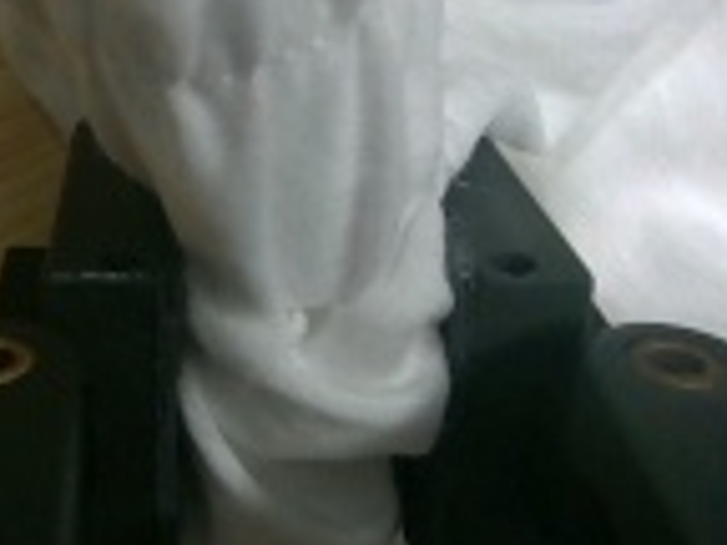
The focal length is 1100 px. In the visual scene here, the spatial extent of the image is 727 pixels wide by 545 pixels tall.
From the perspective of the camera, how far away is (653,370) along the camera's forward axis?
0.246 ft

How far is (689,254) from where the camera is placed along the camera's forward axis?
0.116 m

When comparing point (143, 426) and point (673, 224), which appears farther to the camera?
point (673, 224)

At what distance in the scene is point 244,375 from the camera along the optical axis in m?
0.080

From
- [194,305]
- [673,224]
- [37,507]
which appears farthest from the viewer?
[673,224]

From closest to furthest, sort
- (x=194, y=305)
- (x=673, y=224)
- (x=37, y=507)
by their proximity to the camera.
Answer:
1. (x=37, y=507)
2. (x=194, y=305)
3. (x=673, y=224)

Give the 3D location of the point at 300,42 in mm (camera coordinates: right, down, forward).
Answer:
(-5, -16, 76)

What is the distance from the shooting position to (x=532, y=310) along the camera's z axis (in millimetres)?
78

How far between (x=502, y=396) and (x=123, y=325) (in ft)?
0.087

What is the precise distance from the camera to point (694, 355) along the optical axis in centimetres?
7.6

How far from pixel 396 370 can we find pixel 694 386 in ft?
0.064

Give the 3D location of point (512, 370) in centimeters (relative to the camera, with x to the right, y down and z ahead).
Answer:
(1.0, 0.7, 7.9)

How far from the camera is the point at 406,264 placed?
0.082m

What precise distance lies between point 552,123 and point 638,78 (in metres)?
0.011

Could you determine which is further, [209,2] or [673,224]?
[673,224]

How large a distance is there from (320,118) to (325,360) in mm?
17

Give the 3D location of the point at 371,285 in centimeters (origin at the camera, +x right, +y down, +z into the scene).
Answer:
(0.0, 0.1, 8.1)

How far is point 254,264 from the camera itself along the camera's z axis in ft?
0.258

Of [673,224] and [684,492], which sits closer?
[684,492]

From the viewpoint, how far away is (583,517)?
0.236 ft

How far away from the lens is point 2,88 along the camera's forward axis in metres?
0.111
